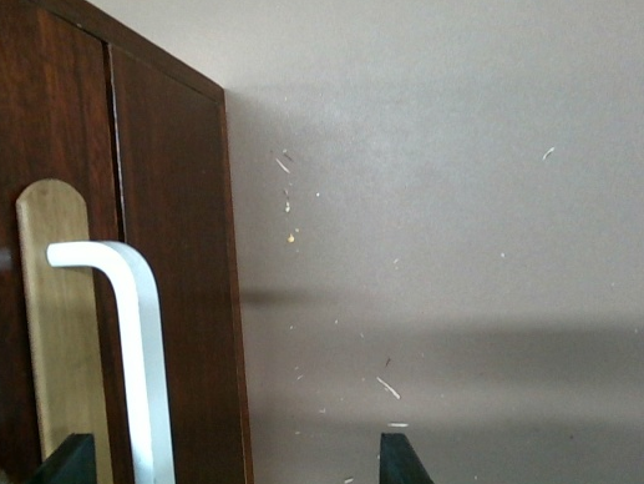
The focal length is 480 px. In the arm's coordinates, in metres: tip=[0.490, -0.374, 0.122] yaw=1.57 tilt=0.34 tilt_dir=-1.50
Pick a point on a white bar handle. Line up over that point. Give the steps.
White bar handle: pixel (143, 373)
Where the gripper would land: (325, 348)
Offset right in the picture ≈ -0.018 m
Offset up in the picture ≈ 0.034 m (measured parallel to the ground, though from here the point appears below the landing spot)
Picture right, in the arm's axes = (cos(yaw), sin(yaw)) = (cos(1.57), sin(1.57)) = (0.001, 1.000)
Picture up, in the arm's axes = (-sin(yaw), cos(yaw)) = (-1.000, 0.001)
Move = offset right × picture right + offset up × picture up = -0.018 × (0.001, 1.000) + 0.034 × (-1.000, 0.001) = (-0.034, -0.018) m
Goal = tip + move = (0.490, -0.374) + (-0.034, -0.018) = (0.456, -0.392) m
Length of the move = √((-0.034)² + (-0.018)²) = 0.038 m
Lined up before the move (within 0.02 m)? 0.038 ≥ 0.02, so no
